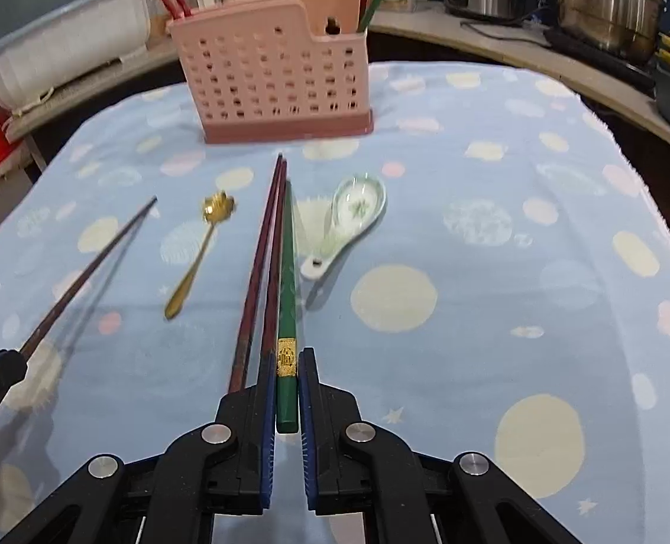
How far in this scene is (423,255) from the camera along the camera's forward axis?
0.237m

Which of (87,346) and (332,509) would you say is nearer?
(332,509)

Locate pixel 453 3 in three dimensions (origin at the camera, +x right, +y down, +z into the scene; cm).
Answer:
(35.7, -73.5, 78.0)

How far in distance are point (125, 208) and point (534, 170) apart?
38.1 cm

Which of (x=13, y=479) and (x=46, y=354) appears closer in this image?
(x=13, y=479)

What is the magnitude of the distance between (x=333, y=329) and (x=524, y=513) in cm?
16.1

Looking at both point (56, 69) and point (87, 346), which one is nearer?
point (87, 346)

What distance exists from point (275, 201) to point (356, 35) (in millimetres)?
169

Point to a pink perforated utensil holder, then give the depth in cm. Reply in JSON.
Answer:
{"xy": [279, 69], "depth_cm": 30.1}

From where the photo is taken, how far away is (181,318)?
21.7 cm

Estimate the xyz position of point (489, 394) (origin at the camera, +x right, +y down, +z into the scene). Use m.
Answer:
(0.080, 0.061, 0.168)

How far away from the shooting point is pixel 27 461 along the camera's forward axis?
142mm

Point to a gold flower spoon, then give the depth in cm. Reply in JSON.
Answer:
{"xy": [183, 288], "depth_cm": 23.2}

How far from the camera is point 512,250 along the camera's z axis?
9.06 inches

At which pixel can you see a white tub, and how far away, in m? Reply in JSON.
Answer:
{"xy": [61, 35], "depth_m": 0.456}

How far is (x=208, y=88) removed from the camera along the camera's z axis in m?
0.322

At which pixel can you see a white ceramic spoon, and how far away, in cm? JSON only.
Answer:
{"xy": [347, 221], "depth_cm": 26.1}

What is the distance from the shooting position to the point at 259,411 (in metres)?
0.083

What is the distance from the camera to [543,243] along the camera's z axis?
0.231 metres

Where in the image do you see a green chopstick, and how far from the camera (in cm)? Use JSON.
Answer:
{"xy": [287, 289], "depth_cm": 14.8}

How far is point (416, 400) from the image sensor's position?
17.2 cm

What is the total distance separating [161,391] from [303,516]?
105mm
